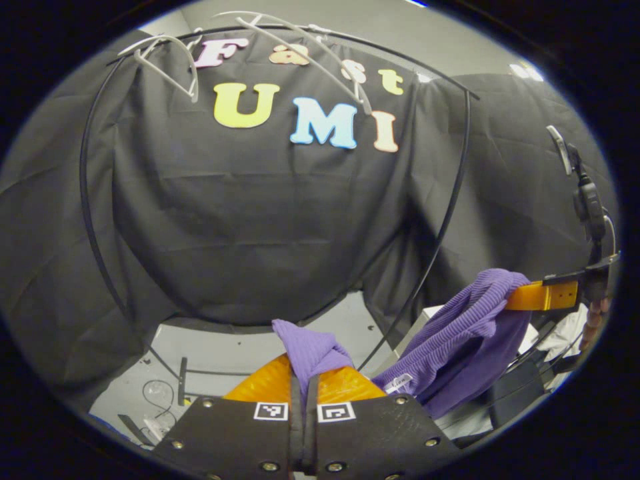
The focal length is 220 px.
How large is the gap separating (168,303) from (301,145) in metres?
1.137

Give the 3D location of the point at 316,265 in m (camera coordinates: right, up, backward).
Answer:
(-0.019, -0.158, -1.146)

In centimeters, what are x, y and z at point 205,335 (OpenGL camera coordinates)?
(-55.5, -53.4, -83.8)

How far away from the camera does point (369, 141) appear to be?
1.067m

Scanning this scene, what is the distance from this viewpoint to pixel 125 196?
62.5cm

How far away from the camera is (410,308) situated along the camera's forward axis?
1.199 metres

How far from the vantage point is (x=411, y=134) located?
1.158m

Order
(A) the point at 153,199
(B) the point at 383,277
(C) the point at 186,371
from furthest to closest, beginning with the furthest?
(B) the point at 383,277
(A) the point at 153,199
(C) the point at 186,371

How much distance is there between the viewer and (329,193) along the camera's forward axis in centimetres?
106.3

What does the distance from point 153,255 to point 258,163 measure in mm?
700

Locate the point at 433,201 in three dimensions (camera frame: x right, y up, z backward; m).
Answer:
(0.655, 0.253, -1.078)

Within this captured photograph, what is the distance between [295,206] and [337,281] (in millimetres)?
590

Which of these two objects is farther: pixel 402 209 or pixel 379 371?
pixel 402 209

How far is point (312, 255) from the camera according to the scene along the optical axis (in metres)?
1.116

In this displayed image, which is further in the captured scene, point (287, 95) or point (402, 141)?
point (402, 141)

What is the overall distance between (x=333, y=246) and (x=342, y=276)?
0.833 ft

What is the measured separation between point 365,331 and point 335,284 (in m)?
0.374

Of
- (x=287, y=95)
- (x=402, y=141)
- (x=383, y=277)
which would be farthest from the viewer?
(x=383, y=277)

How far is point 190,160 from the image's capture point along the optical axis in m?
0.741

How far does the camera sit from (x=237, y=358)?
0.767 m

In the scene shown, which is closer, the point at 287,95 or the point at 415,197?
the point at 287,95

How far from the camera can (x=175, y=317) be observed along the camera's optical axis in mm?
869

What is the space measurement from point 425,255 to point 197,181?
1273 mm
